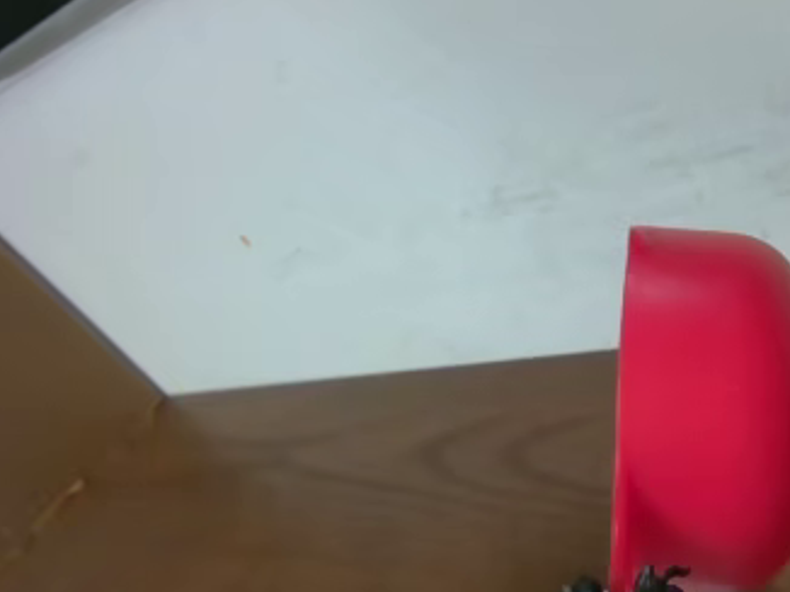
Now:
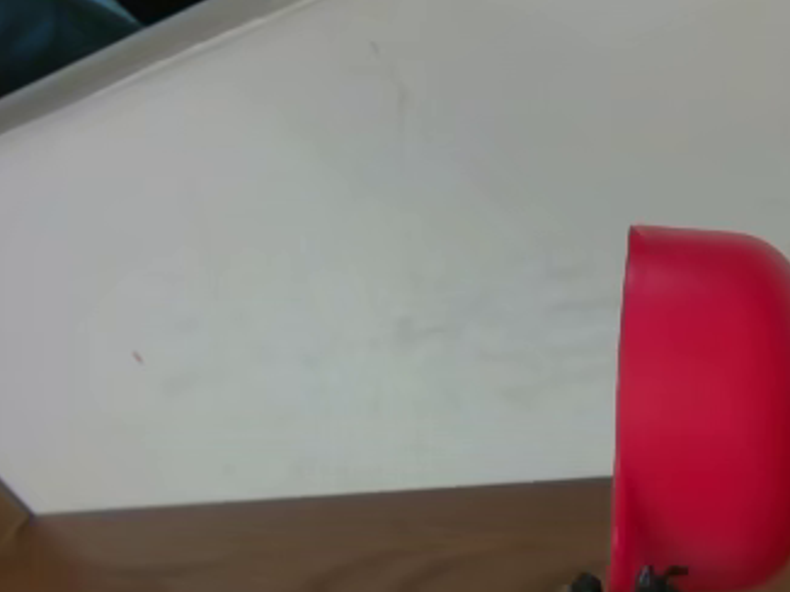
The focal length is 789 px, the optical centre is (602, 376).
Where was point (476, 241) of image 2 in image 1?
[566, 99]
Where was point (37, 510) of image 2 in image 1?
[170, 392]
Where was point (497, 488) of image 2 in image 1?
[596, 355]
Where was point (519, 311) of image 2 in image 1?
[613, 172]
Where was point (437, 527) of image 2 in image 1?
[539, 394]
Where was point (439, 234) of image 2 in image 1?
[529, 94]
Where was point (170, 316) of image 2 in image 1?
[272, 198]
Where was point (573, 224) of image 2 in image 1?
[667, 73]
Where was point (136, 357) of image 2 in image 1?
[244, 241]
